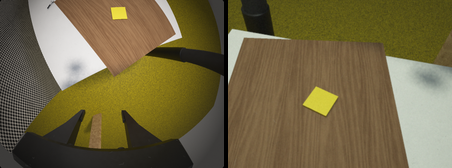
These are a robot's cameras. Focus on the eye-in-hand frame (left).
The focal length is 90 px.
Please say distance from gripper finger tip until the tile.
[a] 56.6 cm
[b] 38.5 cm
[b] 38.5 cm
